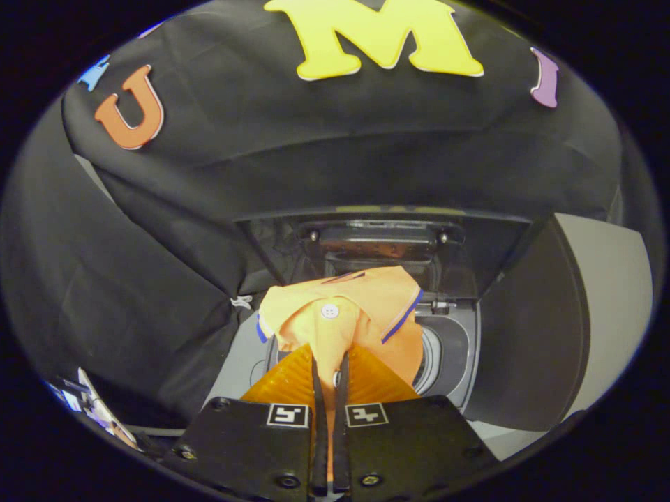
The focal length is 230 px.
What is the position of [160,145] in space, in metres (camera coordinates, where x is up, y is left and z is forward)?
(0.344, 0.489, 0.409)

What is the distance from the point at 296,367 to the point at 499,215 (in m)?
0.244

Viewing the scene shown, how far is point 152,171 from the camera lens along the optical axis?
48.9 cm

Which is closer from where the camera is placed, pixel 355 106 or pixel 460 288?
pixel 460 288

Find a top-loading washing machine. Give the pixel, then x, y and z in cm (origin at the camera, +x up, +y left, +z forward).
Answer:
[459, 348], at (-19.7, -22.0, 31.4)

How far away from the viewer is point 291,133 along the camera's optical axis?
432 mm

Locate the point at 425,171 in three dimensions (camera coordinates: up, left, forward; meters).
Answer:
(0.238, -0.234, 0.515)

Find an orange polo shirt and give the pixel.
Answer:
(344,306)

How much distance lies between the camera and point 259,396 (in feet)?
0.233

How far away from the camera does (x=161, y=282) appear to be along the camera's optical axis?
28.33 inches

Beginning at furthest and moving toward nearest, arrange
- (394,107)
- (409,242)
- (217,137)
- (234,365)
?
(234,365), (217,137), (394,107), (409,242)

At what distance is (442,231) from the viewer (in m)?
0.229

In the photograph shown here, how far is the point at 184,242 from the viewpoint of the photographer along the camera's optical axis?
778mm

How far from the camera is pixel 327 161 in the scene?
19.95 inches

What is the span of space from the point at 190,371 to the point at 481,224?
1.465 meters

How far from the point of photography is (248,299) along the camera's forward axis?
1.179 metres

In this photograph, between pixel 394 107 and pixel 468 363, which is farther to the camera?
pixel 394 107

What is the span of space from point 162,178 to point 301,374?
77.3cm

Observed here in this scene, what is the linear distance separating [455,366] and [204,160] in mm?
785
